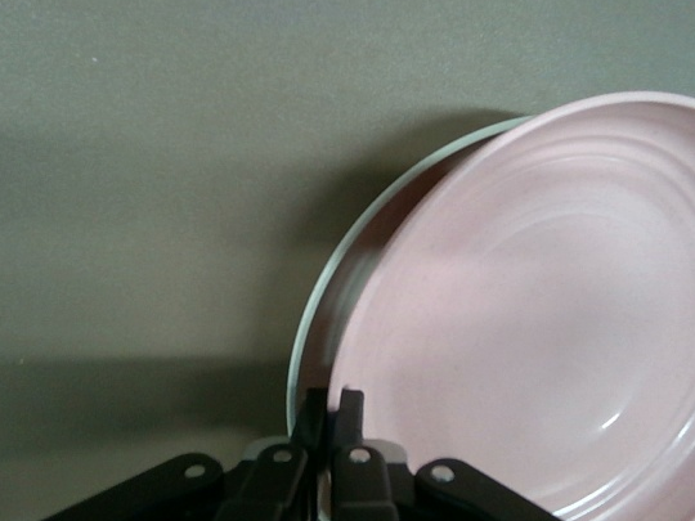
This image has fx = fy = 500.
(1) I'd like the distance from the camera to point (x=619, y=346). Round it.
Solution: 0.20 meters
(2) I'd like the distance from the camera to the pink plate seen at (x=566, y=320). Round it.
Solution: 0.20 meters
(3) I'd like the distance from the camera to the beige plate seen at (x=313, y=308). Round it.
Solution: 0.17 meters
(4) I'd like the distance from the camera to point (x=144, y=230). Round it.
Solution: 0.16 meters
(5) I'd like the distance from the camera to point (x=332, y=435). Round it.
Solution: 0.15 meters
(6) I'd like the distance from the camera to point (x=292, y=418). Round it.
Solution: 0.17 meters
